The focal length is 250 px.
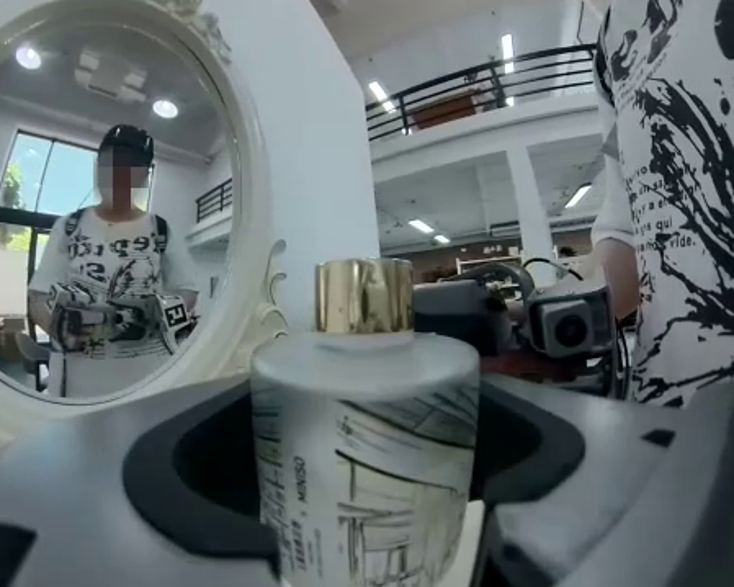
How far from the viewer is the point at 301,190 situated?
55.1cm

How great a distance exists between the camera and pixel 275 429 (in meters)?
0.078

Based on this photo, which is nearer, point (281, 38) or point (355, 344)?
point (355, 344)

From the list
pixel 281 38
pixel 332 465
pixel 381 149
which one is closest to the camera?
pixel 332 465

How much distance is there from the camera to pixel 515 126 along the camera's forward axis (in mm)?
2364

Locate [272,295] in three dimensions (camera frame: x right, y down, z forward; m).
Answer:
(-0.171, 0.006, 0.431)

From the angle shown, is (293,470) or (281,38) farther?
(281,38)

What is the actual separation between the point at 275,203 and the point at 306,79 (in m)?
0.537

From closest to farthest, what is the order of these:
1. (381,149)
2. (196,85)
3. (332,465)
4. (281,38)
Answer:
(332,465)
(196,85)
(281,38)
(381,149)

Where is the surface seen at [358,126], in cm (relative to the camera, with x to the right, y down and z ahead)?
(-3.8, -80.9, 102.9)

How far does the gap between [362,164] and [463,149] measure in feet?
8.273

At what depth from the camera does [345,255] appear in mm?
741

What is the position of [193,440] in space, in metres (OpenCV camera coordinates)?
(-0.052, 0.047, 0.063)

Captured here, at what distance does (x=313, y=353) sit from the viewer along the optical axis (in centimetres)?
8.8

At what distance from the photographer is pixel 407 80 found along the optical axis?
315.4 cm

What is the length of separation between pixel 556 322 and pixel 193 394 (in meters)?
0.173

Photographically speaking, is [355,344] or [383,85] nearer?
[355,344]

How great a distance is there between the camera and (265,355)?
0.292ft

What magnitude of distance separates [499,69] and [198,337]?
4502 millimetres

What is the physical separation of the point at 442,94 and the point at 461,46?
2.757 ft

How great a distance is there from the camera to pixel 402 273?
0.304 ft

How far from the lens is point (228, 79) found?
0.327m

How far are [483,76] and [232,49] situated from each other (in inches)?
164.61
